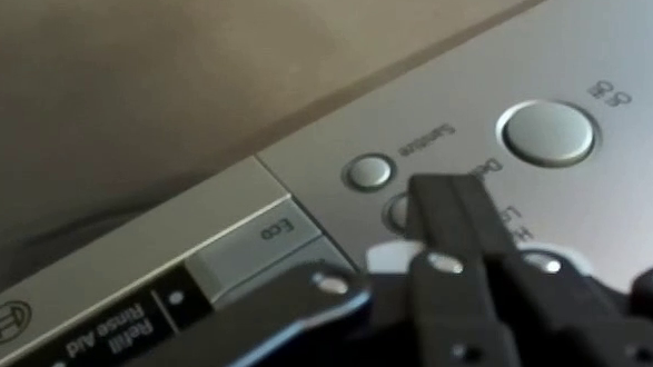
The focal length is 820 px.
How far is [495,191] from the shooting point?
0.613 ft

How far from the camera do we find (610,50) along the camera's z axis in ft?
0.69

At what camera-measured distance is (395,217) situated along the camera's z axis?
18.5 cm

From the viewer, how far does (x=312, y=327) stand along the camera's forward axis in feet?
0.37

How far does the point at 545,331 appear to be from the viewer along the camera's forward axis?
112mm

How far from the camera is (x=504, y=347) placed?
3.93 inches

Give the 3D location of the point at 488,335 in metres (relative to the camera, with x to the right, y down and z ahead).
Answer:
(0.020, 0.019, 0.103)

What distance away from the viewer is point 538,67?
0.694ft

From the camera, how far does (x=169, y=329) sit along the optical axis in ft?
0.55

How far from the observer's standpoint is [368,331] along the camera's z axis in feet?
0.40
